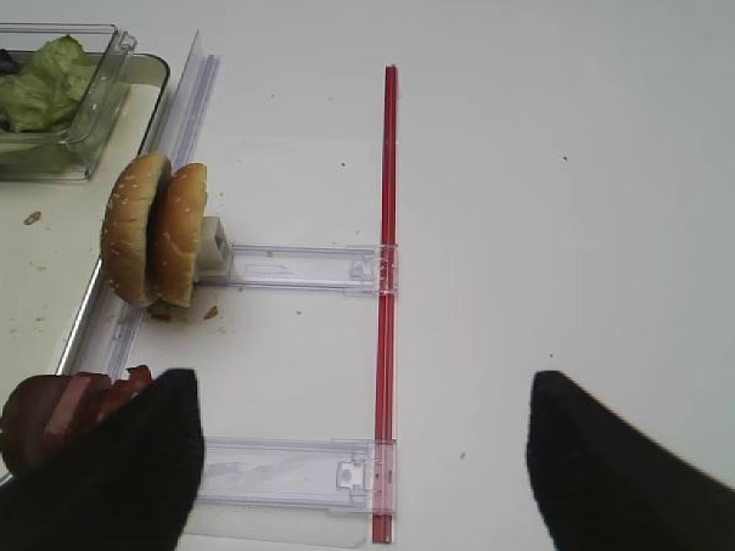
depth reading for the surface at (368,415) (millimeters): 342
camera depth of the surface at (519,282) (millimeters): 390
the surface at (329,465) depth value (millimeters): 327
